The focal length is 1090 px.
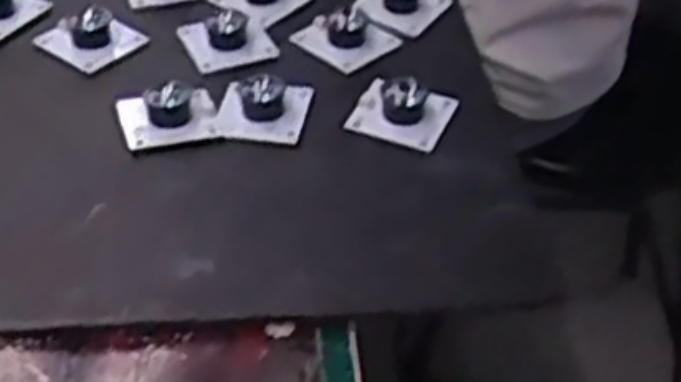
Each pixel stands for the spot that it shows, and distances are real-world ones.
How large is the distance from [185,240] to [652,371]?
2.845 ft

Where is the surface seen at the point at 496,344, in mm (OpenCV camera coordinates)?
(167, 165, 1158)

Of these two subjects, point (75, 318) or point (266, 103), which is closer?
point (75, 318)

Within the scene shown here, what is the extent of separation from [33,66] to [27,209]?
0.384ft

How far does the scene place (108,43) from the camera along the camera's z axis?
562mm

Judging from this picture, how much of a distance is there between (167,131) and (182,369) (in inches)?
5.25

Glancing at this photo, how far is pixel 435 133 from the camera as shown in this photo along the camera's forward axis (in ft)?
1.735

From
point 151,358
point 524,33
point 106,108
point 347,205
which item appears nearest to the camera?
point 151,358

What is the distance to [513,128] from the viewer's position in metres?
0.981

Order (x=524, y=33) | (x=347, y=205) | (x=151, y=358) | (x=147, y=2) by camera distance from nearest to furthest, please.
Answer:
(x=151, y=358), (x=347, y=205), (x=147, y=2), (x=524, y=33)

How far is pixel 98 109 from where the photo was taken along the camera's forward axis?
531mm

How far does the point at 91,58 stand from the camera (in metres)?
0.556

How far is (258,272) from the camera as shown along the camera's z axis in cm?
44.1

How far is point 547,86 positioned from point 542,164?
0.261 feet

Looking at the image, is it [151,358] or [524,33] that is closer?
[151,358]

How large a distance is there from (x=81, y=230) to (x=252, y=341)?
96 millimetres

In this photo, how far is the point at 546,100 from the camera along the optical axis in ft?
3.206

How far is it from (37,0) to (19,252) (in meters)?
0.192

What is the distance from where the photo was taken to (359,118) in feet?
1.742

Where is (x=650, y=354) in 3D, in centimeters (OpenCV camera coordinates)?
(34.0, 17.9, 118.8)

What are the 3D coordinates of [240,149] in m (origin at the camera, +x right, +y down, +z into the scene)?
(-0.047, -0.019, 0.510)

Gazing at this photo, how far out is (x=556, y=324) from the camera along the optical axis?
3.788 ft
